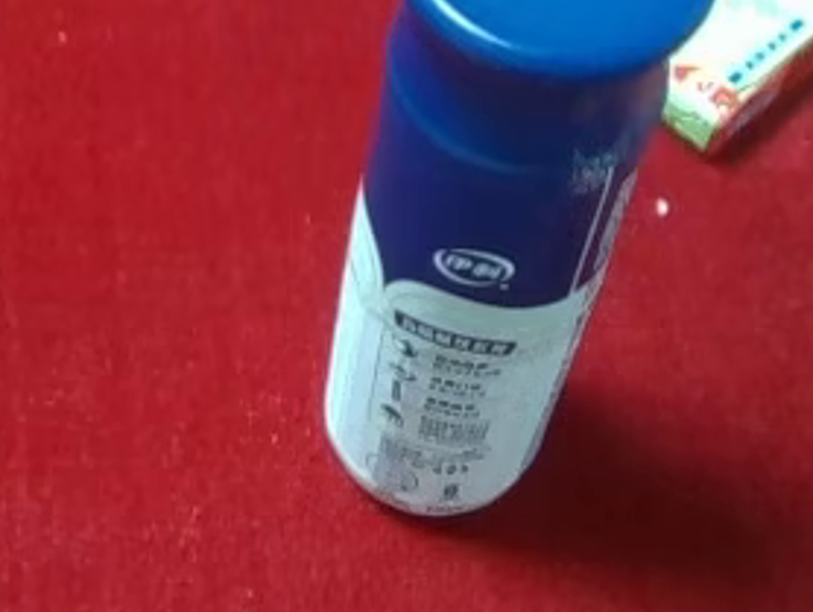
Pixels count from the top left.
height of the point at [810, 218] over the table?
It's 0.000 m up.
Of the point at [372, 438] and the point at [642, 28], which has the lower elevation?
The point at [372, 438] is lower.
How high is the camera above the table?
The camera is at 0.385 m.
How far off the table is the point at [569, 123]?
It's 0.160 m up.
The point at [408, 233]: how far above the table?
Its height is 0.118 m.
